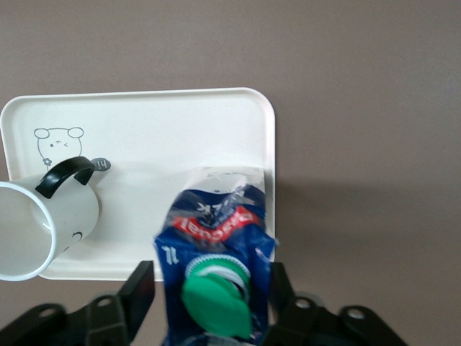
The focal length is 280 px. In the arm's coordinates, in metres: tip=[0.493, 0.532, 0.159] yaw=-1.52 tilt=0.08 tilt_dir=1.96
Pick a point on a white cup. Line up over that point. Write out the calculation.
White cup: at (34, 234)
Going straight down, the gripper lands at: (213, 275)
Error right in the image ~ -0.224 m
Error up in the image ~ -0.028 m (measured in the arm's xy plane; from this camera angle, the point appears above the landing spot)
Image right, in the arm's axes = (cos(yaw), sin(yaw)) = (cos(-1.52), sin(-1.52)) = (0.051, -0.999)
Image up, in the arm's axes = (-sin(yaw), cos(yaw)) = (0.999, 0.051)
Move = error right * image right + error up * image up = -0.224 * (0.051, -0.999) + (-0.028) * (0.999, 0.051) = (-0.039, 0.222) m
New position = tip + move = (0.493, 0.532) + (-0.039, 0.222) = (0.454, 0.754) m
Distance to move = sqrt((-0.039)**2 + 0.222**2) = 0.225 m
Lined up before moving (within 0.02 m)? 0.225 >= 0.02, so no
